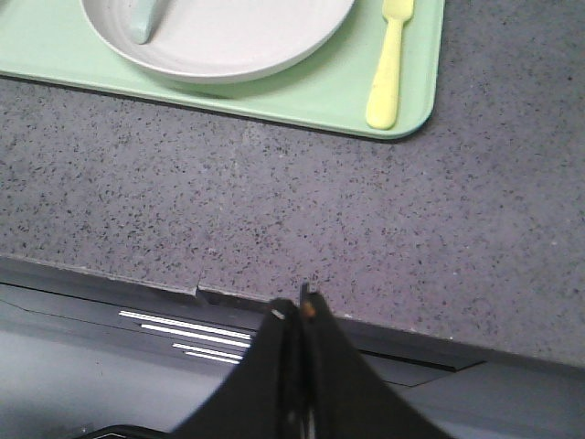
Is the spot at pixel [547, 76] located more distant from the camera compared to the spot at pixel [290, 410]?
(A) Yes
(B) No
(A)

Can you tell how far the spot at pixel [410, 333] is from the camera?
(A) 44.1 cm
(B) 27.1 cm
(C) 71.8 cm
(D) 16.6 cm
(B)

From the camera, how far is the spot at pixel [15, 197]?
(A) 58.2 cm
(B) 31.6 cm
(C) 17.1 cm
(B)

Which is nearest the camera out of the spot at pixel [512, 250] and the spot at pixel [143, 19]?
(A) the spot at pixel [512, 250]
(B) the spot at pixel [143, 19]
(A)

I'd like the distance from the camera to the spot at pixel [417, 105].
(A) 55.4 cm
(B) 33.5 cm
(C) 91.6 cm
(B)

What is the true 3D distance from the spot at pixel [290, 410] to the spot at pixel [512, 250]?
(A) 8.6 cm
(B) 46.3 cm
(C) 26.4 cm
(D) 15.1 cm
(C)

